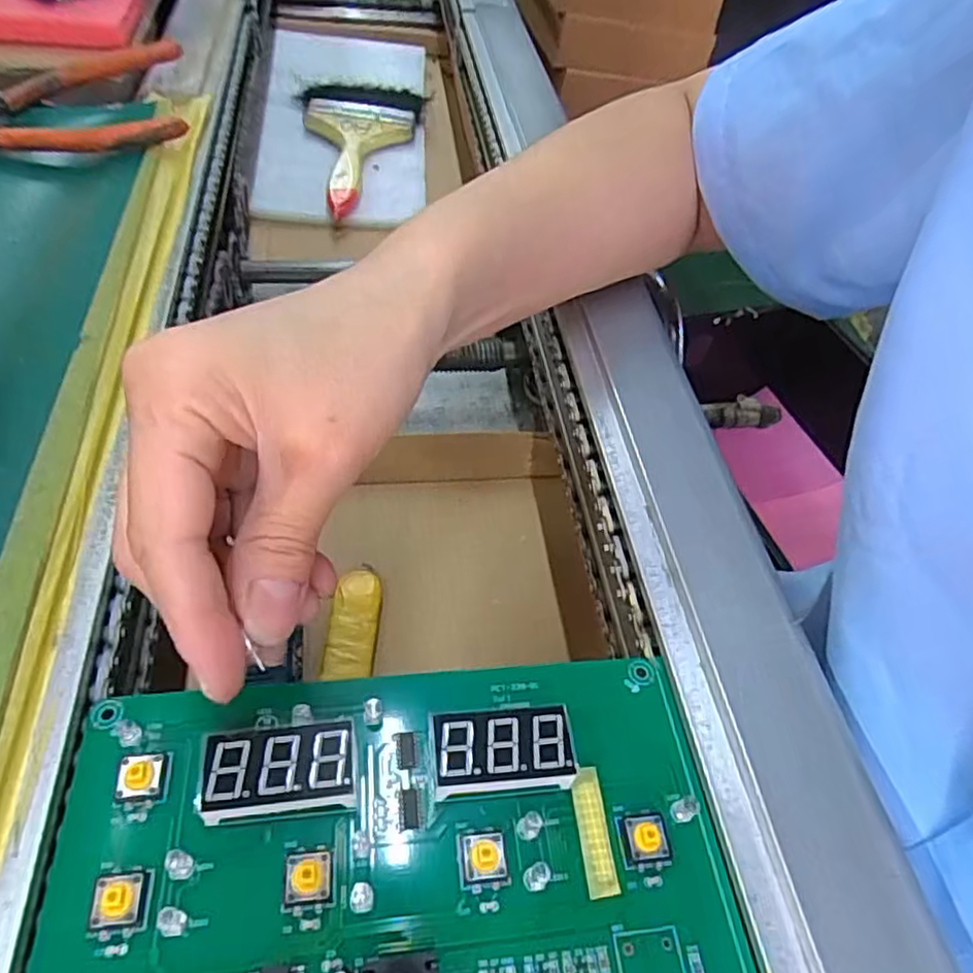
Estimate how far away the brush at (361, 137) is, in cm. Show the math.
Edge pixels: (339, 83), (339, 223)
Actual span parallel to the image plane ≈ 11.8 cm
Span in pixels = 223 − 83 = 140 px
Focal length ≈ 690 px
Distance = focal length × actual span / span in pixels = 690 × 11.8 / 140 = 58.2 cm
